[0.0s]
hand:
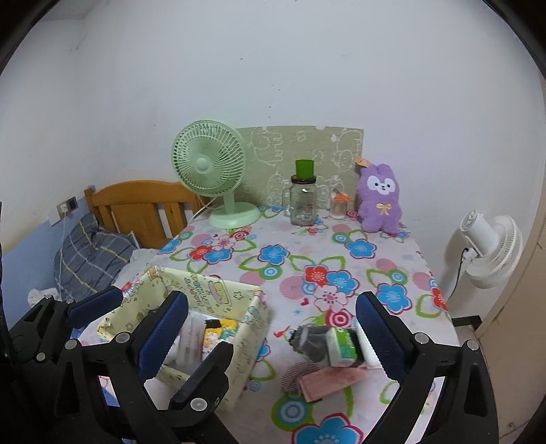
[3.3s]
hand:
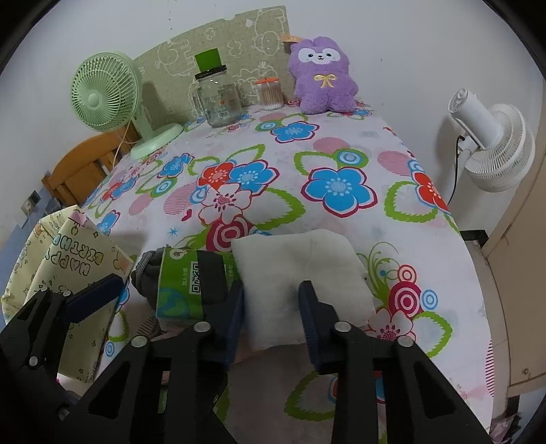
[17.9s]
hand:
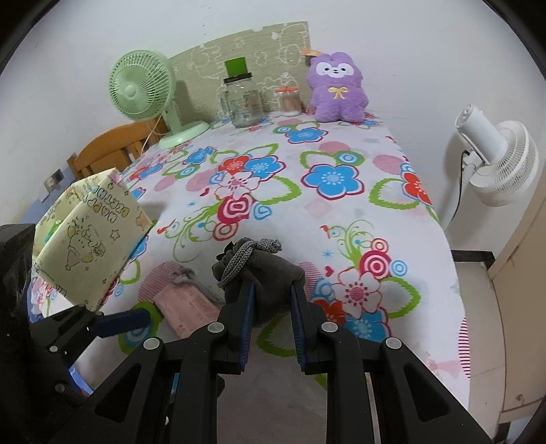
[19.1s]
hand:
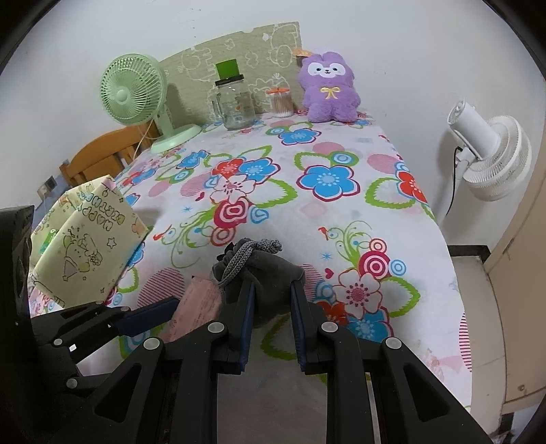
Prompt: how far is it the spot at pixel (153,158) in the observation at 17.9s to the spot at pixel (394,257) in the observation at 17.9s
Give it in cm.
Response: 59.7 cm

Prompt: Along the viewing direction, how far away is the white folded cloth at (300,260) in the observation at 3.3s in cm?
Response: 13.7 cm

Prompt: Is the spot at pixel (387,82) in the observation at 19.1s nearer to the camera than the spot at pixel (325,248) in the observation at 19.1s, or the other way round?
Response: the spot at pixel (325,248) in the observation at 19.1s

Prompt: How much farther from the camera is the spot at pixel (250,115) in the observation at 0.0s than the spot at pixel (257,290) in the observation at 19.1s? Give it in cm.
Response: 50.0 cm

